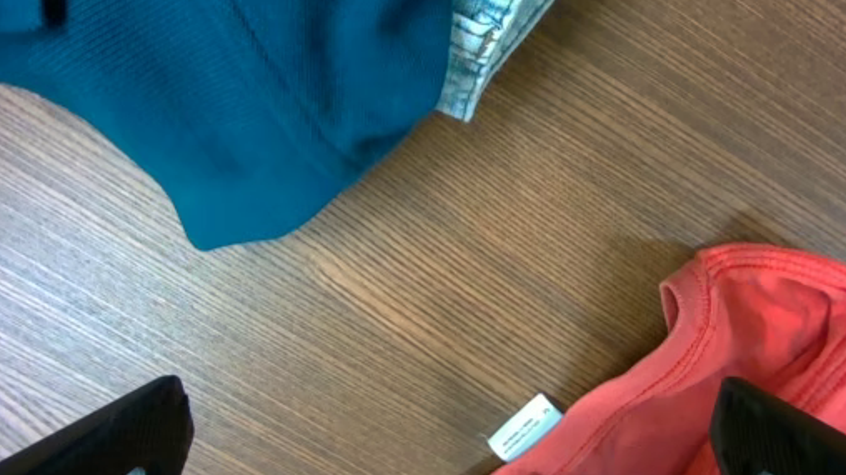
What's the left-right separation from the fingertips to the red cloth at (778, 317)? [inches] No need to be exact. That's 5in right.
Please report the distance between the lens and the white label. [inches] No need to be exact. About 9in.
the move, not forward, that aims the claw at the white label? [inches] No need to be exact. Jog 1in right and 4in down.
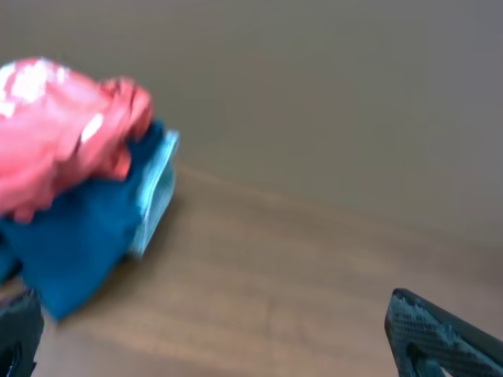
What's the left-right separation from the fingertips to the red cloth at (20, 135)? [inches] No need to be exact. That's 6in left.
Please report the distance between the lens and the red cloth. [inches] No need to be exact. About 12in.
